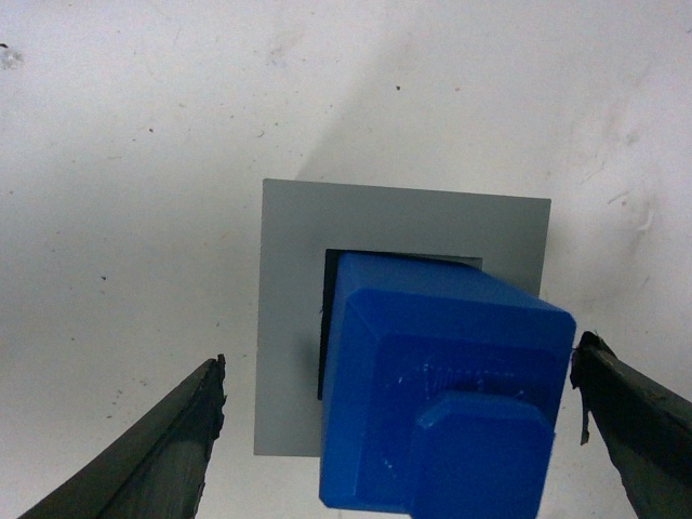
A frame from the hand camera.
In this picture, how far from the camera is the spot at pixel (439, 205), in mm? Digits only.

131

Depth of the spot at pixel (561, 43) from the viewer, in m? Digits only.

0.198

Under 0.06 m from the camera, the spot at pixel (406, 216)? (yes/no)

No.

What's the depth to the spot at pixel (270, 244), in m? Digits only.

0.132

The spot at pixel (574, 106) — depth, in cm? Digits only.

20.2

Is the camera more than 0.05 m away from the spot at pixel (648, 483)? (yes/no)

Yes.

